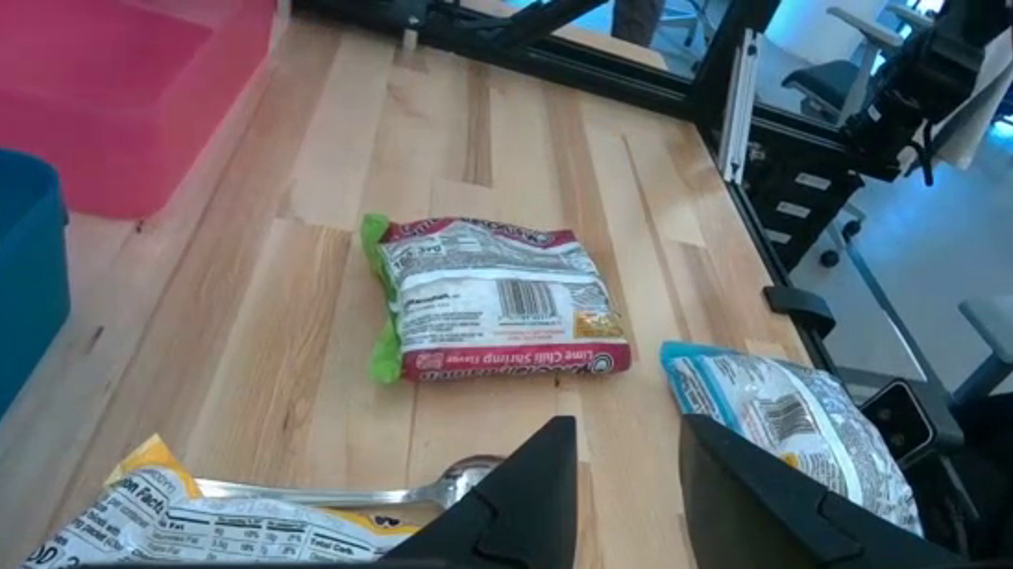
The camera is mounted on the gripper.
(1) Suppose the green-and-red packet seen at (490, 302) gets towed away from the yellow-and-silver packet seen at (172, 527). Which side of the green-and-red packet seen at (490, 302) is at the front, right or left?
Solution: right
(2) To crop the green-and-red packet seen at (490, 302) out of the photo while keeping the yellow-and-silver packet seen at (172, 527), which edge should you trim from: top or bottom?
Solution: top
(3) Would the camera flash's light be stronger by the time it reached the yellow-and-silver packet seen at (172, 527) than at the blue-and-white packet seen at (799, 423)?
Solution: yes
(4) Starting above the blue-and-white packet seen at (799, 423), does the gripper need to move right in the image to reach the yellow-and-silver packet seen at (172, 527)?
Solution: no
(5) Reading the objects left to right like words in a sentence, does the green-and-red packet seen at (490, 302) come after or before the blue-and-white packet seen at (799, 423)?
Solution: before
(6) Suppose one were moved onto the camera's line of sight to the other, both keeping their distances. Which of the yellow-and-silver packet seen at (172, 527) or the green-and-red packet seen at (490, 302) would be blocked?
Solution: the green-and-red packet
